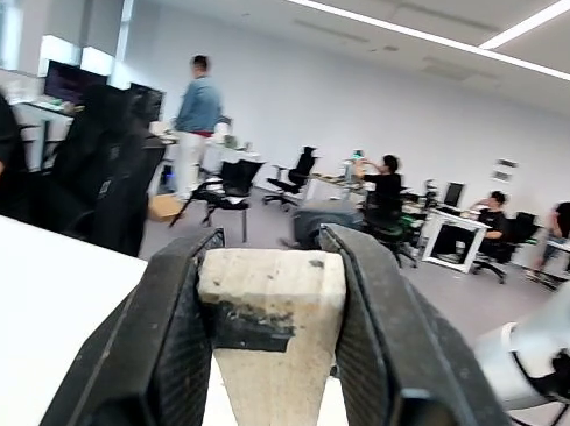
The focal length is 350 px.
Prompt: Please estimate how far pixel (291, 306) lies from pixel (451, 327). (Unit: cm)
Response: 2.8 cm

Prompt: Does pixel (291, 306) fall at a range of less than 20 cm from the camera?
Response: Yes

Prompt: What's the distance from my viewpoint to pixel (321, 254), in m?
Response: 0.079 m

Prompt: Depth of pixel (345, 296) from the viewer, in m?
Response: 0.073 m

